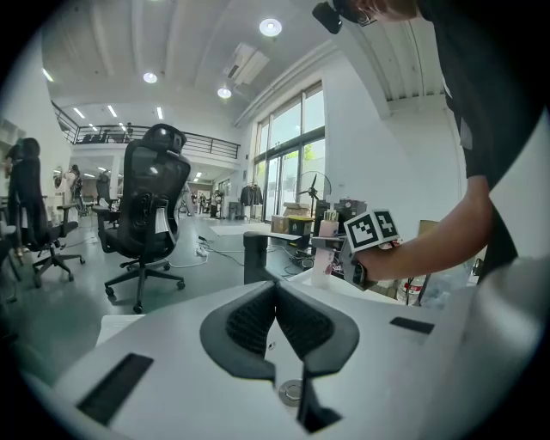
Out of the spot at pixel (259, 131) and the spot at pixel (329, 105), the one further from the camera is the spot at pixel (259, 131).
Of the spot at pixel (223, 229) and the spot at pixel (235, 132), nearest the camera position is the spot at pixel (223, 229).
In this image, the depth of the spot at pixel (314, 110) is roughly 10 feet.
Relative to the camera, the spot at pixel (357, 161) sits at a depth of 7 feet.
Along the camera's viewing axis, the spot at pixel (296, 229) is 8 feet out.
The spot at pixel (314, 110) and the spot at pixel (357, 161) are 8 feet apart.
